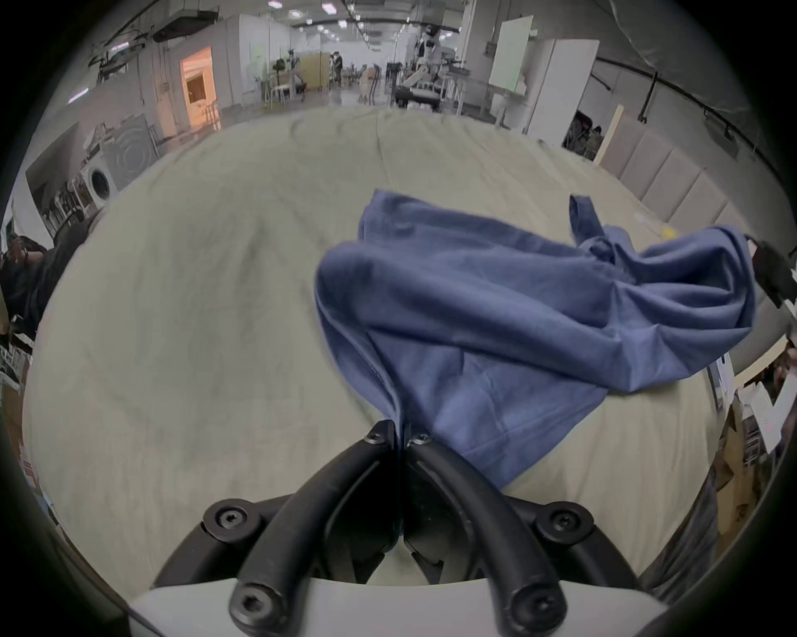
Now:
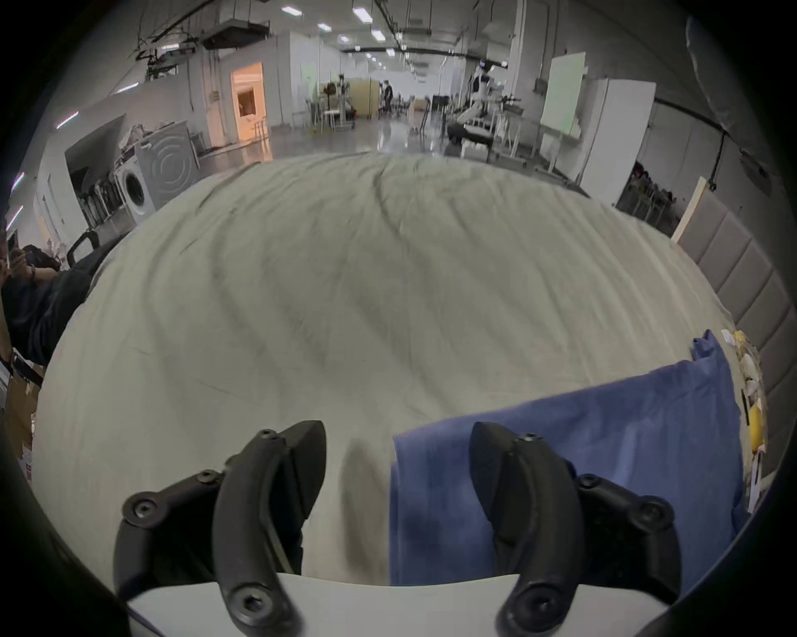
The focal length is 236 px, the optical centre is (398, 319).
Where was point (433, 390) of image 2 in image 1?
[309, 157]
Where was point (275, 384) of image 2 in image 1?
[230, 172]
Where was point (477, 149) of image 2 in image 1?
[422, 109]
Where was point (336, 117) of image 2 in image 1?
[286, 92]
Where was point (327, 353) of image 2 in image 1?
[259, 159]
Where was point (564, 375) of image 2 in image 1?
[399, 153]
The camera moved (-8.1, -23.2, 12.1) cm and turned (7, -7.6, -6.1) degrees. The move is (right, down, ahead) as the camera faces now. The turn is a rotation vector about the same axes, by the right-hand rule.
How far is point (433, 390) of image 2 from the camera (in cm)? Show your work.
In image 1: (309, 157)
Lens distortion: too large to triangulate
Depth ≈ 15.5 cm
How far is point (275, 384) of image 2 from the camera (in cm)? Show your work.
In image 1: (230, 172)
Lens distortion: too large to triangulate
Depth ≈ 15.0 cm
